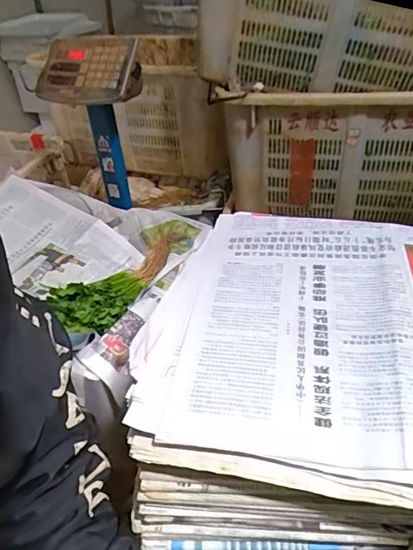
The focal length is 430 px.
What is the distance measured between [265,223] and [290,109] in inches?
22.58

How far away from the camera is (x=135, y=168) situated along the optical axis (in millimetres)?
1470

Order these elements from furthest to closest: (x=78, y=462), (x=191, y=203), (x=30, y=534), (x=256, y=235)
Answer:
(x=191, y=203), (x=256, y=235), (x=78, y=462), (x=30, y=534)

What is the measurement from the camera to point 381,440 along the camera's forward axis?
0.278 meters

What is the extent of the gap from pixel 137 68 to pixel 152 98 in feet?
1.315

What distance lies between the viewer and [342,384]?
31.7cm

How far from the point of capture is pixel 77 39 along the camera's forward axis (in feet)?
3.115

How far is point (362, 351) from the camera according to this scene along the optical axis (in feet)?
1.107

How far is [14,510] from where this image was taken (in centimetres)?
30.7

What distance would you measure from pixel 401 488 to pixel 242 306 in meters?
0.185

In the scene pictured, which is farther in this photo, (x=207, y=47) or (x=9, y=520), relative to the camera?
(x=207, y=47)

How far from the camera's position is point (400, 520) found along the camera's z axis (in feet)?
0.952

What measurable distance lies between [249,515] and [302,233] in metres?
0.279

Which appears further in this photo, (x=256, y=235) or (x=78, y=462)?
(x=256, y=235)

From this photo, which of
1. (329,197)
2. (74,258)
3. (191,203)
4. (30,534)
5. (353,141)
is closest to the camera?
(30,534)

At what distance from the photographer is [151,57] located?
1609 millimetres

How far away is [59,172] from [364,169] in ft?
3.189

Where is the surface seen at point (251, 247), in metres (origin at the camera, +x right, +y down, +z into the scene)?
(0.048, -0.030, 0.457)

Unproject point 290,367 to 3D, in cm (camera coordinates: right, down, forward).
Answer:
(6.5, 7.2, 32.9)

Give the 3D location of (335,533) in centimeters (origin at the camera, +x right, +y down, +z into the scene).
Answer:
(9.1, 18.3, 30.0)

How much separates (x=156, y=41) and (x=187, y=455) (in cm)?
159.8

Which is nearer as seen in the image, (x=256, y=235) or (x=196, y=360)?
(x=196, y=360)

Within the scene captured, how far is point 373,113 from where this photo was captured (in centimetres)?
96.5
